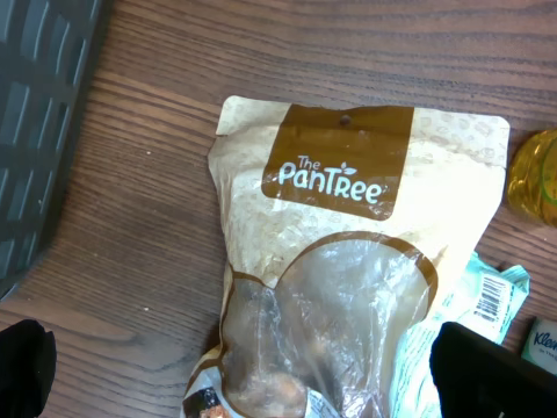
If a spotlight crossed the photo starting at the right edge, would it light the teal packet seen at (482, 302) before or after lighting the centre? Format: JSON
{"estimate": "before"}
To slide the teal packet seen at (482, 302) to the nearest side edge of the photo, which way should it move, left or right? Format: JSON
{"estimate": "right"}
